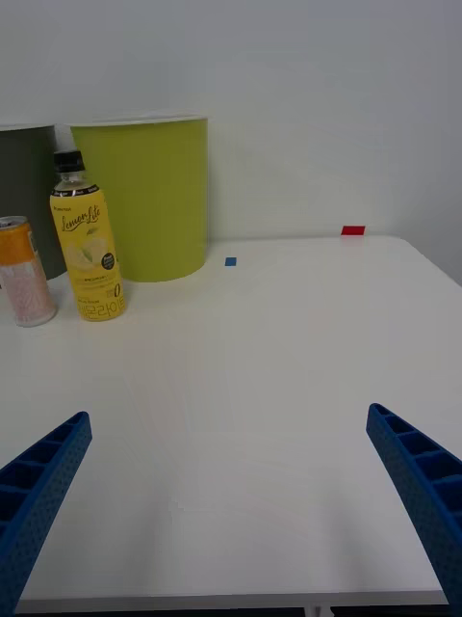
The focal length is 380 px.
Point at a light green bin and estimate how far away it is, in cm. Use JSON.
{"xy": [146, 196], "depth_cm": 52.1}
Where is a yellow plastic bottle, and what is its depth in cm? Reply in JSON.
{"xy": [88, 240], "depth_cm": 44.4}
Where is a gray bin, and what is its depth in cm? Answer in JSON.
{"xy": [26, 193], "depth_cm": 54.3}
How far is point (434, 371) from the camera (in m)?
0.381
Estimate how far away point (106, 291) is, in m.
0.481
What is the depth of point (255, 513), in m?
0.260
